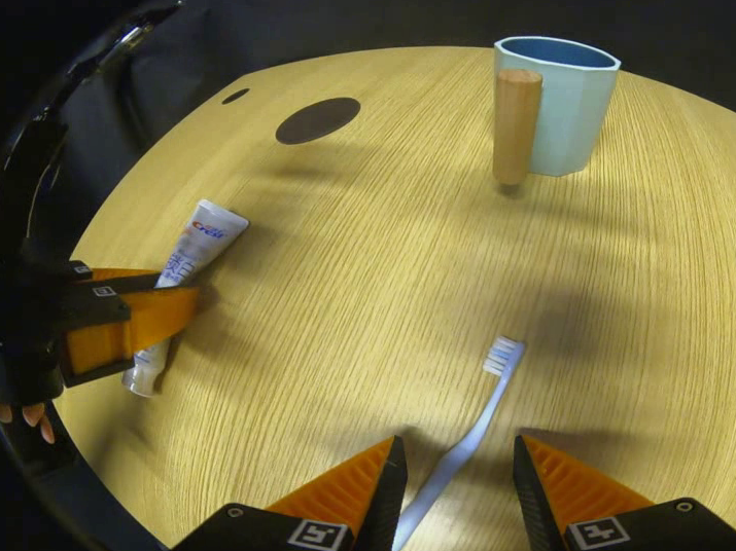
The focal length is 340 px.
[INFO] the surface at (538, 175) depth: 0.197 m
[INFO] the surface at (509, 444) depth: 0.125 m
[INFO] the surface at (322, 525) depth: 0.064 m
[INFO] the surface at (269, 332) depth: 0.196 m
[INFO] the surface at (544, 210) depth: 0.182 m
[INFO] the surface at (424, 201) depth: 0.209 m
